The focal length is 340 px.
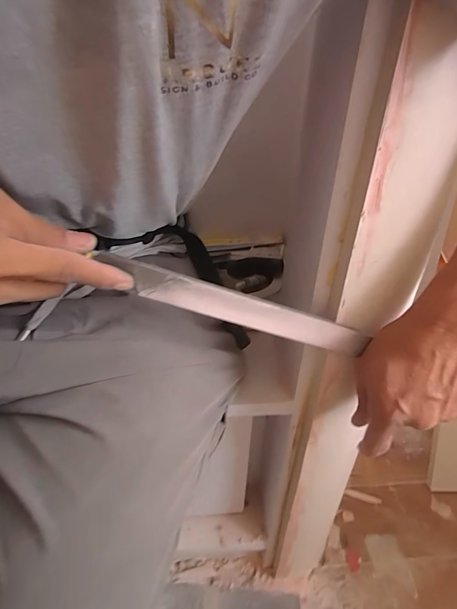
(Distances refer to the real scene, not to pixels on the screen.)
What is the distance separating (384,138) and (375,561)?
0.727 meters

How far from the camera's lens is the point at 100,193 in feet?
0.867

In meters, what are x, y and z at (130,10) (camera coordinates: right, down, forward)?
(-0.044, -0.134, 0.152)

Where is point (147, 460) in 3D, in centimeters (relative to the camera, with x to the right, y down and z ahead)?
(-6.4, 12.2, 26.4)

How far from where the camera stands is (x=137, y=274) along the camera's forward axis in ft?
0.915

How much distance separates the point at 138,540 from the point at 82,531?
0.041m

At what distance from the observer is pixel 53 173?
0.244m

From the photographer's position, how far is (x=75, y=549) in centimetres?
21.1

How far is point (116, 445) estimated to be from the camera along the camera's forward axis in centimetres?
25.5

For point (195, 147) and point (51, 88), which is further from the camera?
point (195, 147)

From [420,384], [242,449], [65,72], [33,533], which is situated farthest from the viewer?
[242,449]

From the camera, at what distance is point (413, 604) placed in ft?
1.869

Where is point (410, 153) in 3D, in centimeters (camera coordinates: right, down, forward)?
(13.9, -11.5, 25.7)

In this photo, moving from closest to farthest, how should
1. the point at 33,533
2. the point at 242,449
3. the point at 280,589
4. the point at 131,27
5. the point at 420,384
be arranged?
1. the point at 131,27
2. the point at 33,533
3. the point at 420,384
4. the point at 242,449
5. the point at 280,589

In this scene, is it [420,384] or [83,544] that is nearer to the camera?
[83,544]

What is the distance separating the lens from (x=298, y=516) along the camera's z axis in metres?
0.493

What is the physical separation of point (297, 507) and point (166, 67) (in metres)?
0.532

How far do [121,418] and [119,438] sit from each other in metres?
0.015

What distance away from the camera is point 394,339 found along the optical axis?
1.002 ft

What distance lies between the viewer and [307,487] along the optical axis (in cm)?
46.4

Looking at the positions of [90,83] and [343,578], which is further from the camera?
[343,578]

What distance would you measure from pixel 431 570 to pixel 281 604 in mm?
289

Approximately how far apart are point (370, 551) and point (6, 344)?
725 millimetres
